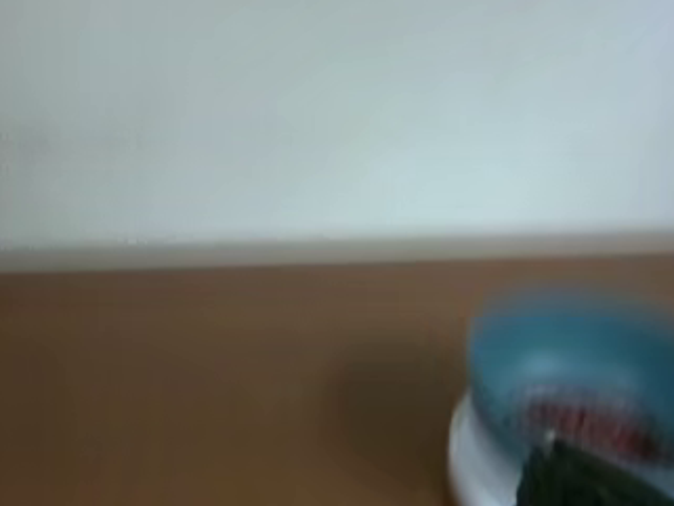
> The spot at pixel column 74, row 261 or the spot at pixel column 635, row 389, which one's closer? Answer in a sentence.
The spot at pixel column 635, row 389 is closest.
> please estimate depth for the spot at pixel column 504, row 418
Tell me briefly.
Roughly 17.1 inches.
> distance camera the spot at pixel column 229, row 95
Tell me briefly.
Looks like 27.0 inches.
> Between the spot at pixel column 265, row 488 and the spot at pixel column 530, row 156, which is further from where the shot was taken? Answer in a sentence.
It would be the spot at pixel column 530, row 156.
